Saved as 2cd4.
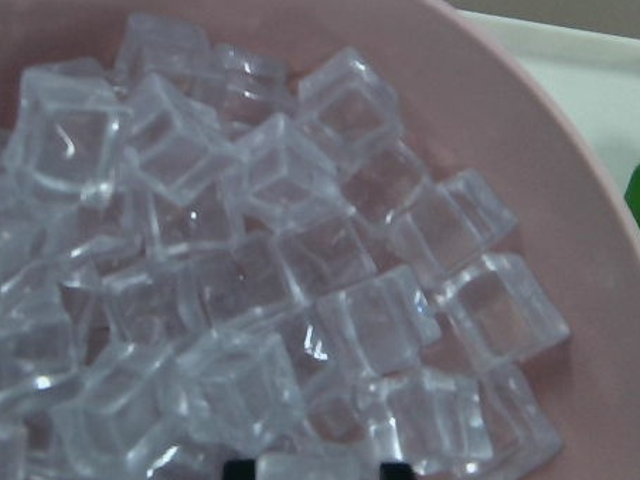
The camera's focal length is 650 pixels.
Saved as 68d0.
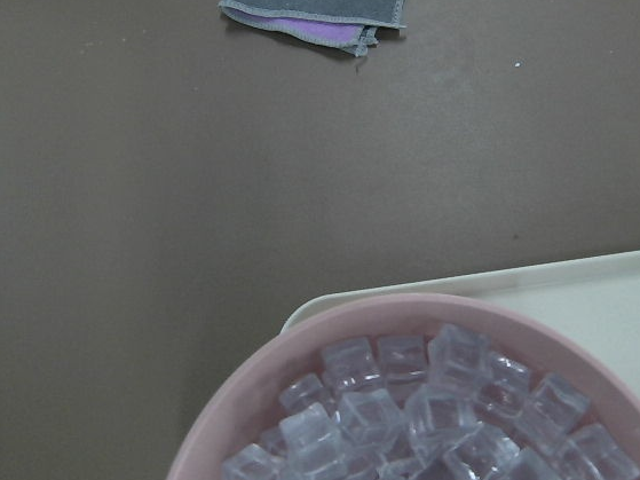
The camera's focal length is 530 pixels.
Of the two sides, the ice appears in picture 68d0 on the right.
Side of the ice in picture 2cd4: right.
